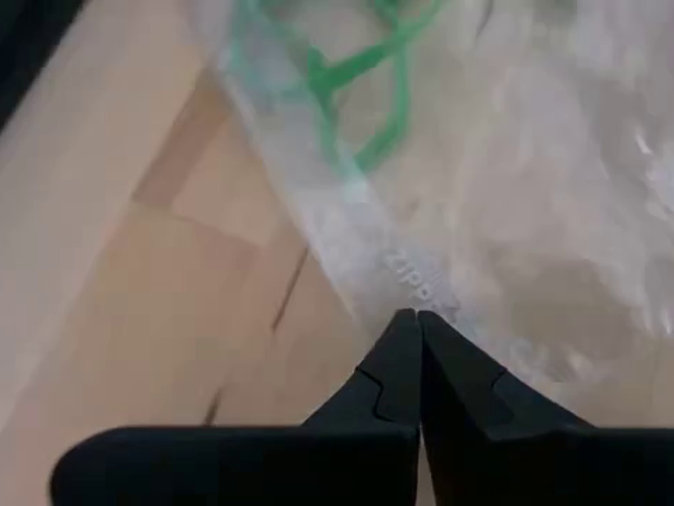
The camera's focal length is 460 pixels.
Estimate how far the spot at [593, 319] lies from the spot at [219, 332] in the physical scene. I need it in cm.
9.2
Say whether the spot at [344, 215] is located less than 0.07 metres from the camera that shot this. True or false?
False
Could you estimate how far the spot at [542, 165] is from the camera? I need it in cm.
11.4
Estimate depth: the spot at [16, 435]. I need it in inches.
4.8
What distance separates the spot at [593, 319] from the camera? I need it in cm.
10.1
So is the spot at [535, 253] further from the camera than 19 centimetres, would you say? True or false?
False
